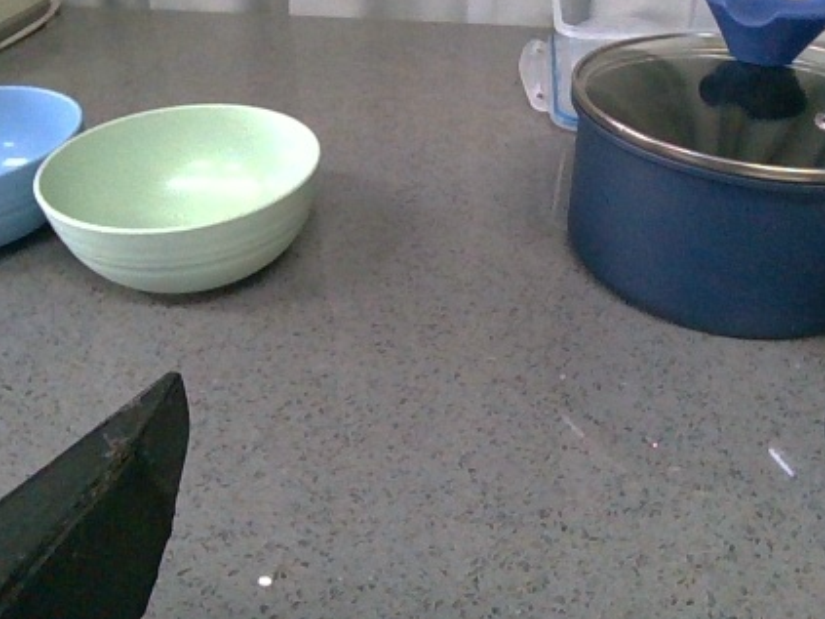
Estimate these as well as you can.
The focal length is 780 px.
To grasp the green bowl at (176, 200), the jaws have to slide left.
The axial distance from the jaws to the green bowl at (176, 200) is 31 centimetres.
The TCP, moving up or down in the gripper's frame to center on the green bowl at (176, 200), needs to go 14 centimetres down.
